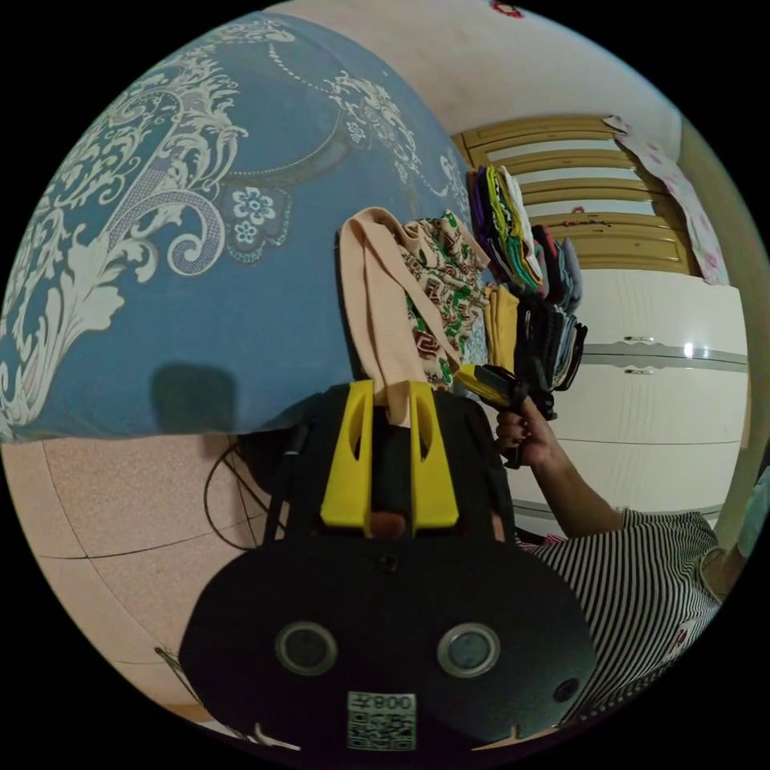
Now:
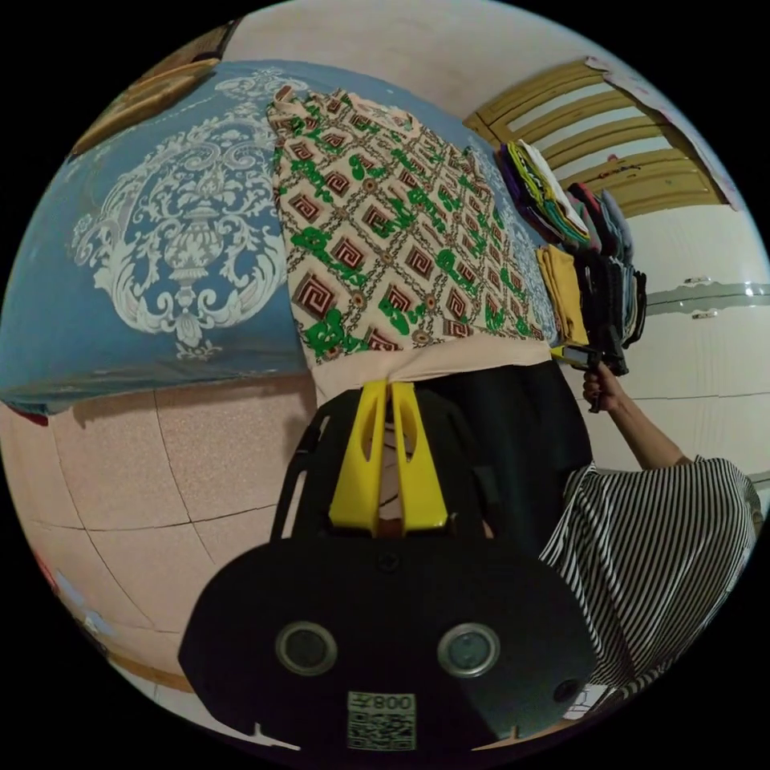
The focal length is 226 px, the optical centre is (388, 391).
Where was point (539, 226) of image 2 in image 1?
[492, 261]
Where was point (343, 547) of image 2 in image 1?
on the gripper
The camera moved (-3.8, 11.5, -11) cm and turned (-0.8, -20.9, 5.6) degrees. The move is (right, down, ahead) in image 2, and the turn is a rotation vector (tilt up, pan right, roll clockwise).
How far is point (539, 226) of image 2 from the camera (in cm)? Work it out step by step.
Match in image 1: (492, 261)
Lens distortion: too large to triangulate
Depth ≈ 62.7 cm
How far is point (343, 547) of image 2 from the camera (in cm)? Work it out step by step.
Match in image 1: it moves with the camera, so can't triangulate
Depth ≈ 5.0 cm
